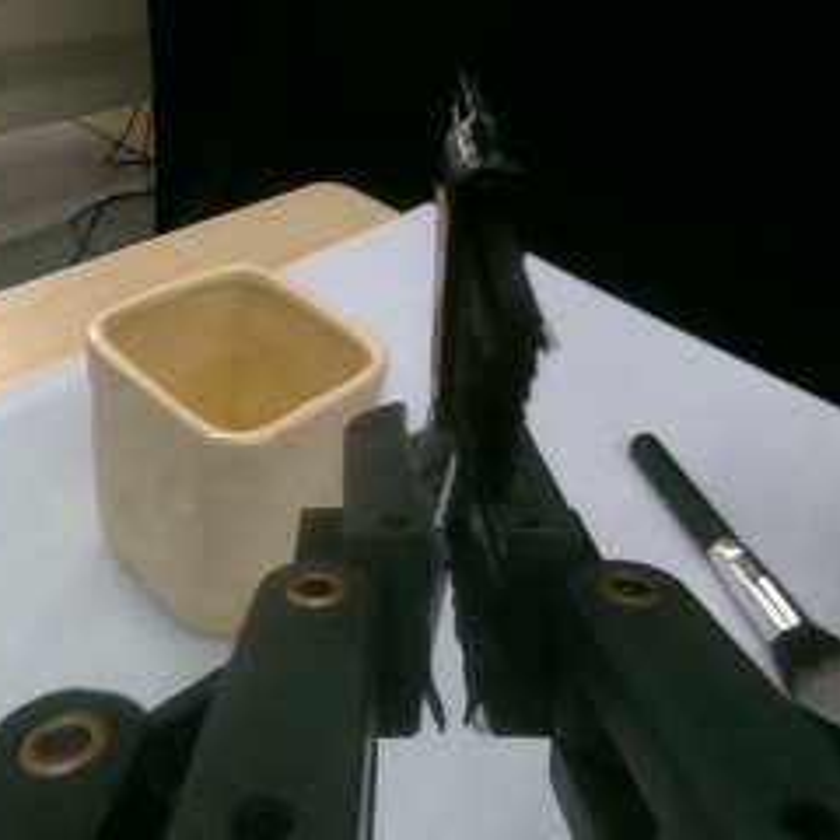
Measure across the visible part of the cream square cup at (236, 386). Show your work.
Actual span ≈ 12.0 cm
Edge pixels: (109, 541), (312, 296)
Span in pixels = √((312 − 109)² + (541 − 296)²) = 318 px
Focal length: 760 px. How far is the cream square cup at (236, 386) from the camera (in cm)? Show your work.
Distance = focal length × actual span ÷ span in pixels = 760 × 12.0 ÷ 318 = 28.7 cm
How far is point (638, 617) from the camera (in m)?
0.067
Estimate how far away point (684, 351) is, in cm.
51.5
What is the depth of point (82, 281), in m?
0.486
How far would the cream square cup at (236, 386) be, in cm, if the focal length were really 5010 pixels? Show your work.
Distance = focal length × actual span ÷ span in pixels = 5010 × 12.0 ÷ 318 = 189.1 cm
